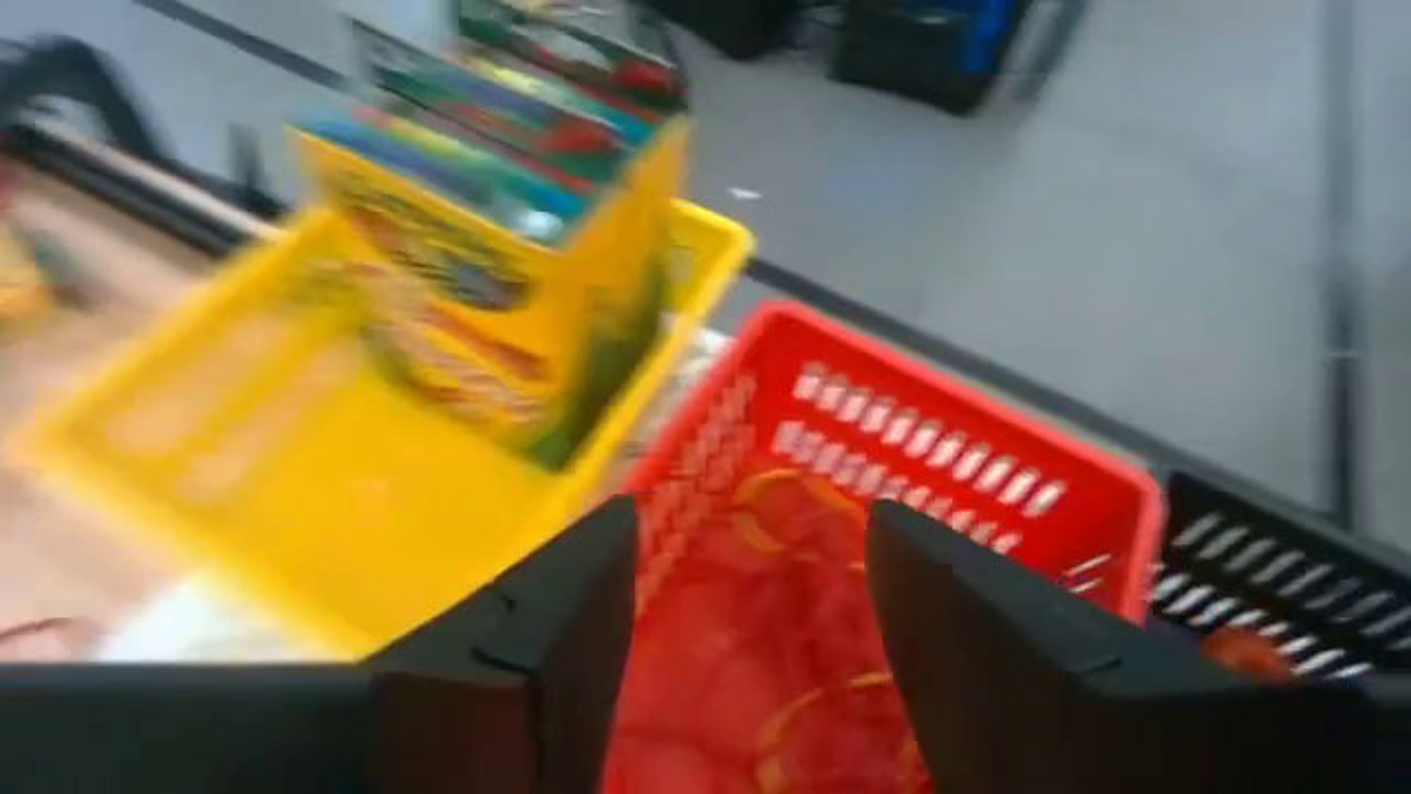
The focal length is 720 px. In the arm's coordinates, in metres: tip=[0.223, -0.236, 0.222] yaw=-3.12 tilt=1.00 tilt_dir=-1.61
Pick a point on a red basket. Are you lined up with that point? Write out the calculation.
Red basket: at (821, 574)
Where the gripper would land if lowered vertically: (706, 695)
Error right in the picture ≈ 0.035 m
Error up in the picture ≈ 0.035 m
Picture right, in the arm's axes = (cos(yaw), sin(yaw)) = (cos(-3.12), sin(-3.12)) = (-1.000, -0.022)
Picture up, in the arm's axes = (-sin(yaw), cos(yaw)) = (0.022, -1.000)
Move = error right × picture right + error up × picture up = 0.035 × (-1.000, -0.022) + 0.035 × (0.022, -1.000) = (-0.034, -0.036) m
Target = tip + move = (0.223, -0.236) + (-0.034, -0.036) = (0.189, -0.272) m
Length of the move = √((-0.034)² + (-0.036)²) = 0.050 m
Lined up (within 0.02 m)? 0.050 ≥ 0.02, so no
